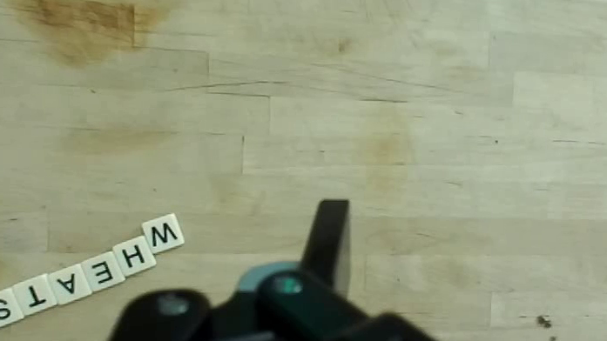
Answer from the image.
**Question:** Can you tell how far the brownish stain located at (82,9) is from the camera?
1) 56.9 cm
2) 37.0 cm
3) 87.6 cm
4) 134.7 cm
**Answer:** 2

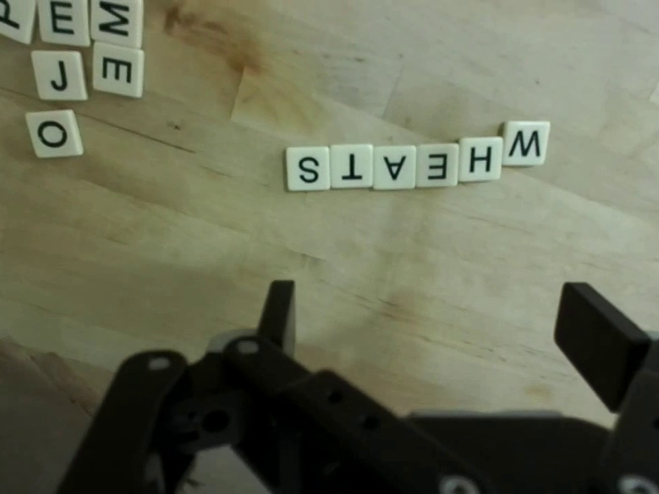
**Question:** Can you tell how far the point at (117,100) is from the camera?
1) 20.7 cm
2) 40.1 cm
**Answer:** 1

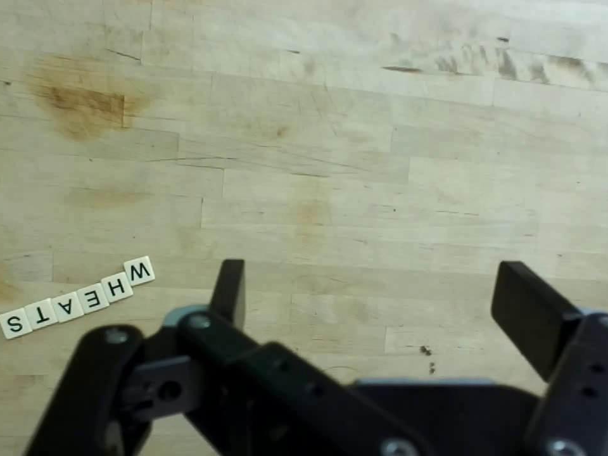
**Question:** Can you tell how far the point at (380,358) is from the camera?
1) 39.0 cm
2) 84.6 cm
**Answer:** 1

